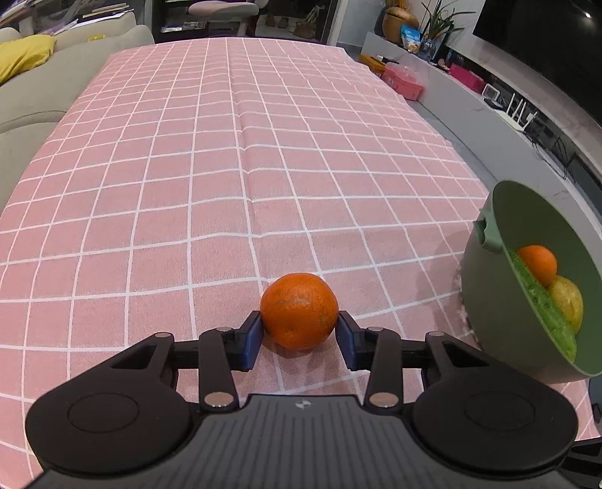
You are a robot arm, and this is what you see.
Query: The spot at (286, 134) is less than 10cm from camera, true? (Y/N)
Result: N
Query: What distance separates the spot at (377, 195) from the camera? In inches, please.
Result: 11.0in
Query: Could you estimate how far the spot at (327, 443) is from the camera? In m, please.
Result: 0.046m
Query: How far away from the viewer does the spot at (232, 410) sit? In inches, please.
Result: 2.2in
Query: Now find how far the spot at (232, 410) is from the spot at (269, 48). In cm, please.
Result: 74.7cm
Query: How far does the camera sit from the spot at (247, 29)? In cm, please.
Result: 156.7cm
